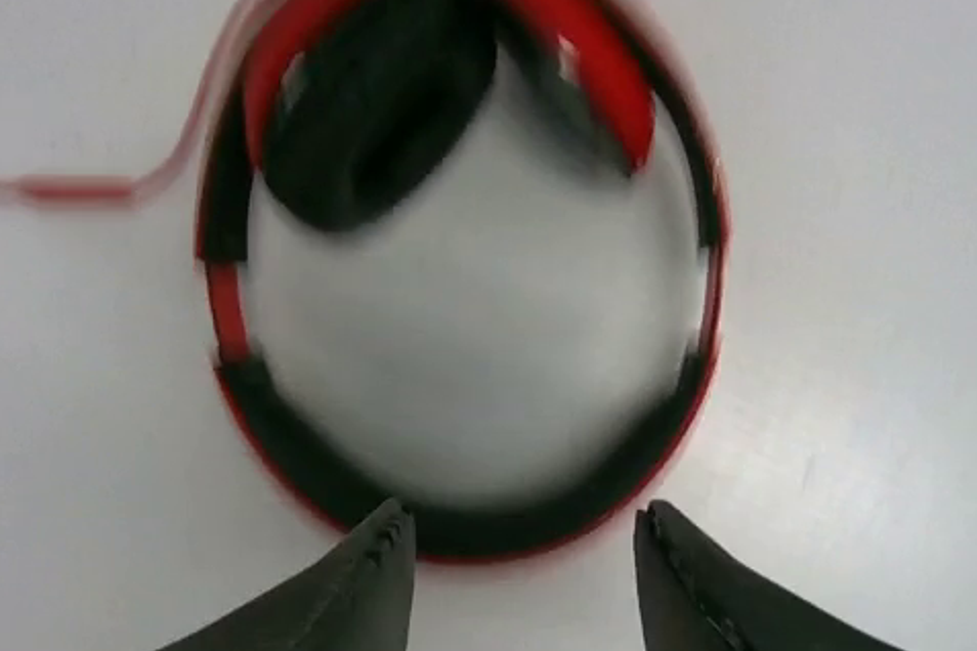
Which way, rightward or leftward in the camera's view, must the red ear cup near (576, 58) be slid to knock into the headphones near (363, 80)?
leftward
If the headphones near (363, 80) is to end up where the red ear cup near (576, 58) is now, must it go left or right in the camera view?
right
